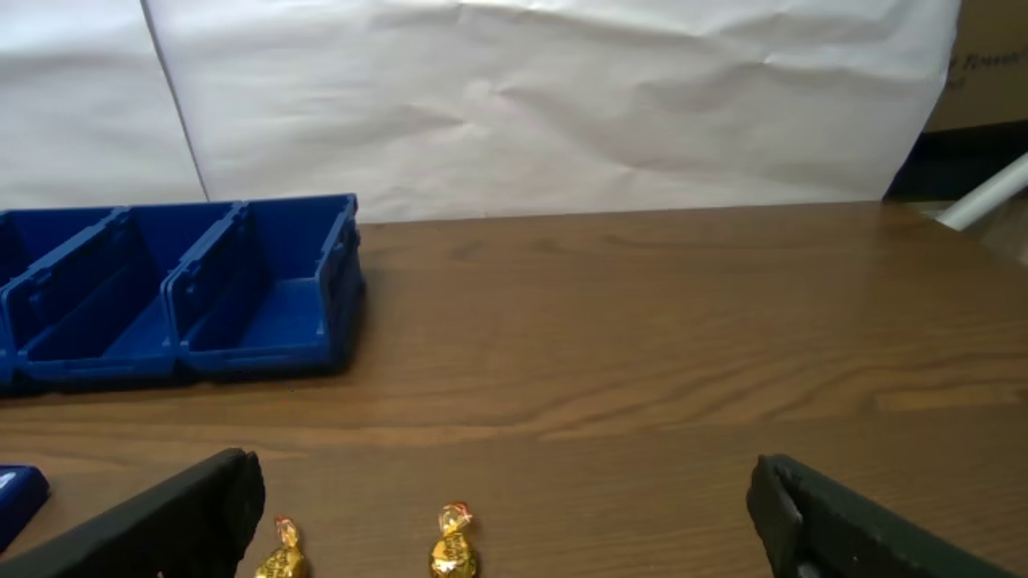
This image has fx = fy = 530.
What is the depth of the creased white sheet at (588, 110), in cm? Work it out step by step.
Actual span ≈ 80.9 cm
Opposite edges: (183, 110), (929, 110)
Span in pixels = 929 − 183 = 746 px
Depth = focal length × actual span ÷ span in pixels = 530 × 80.9 ÷ 746 = 57.5 cm
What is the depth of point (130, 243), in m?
0.443
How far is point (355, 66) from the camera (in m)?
0.519
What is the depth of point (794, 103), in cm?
57.6
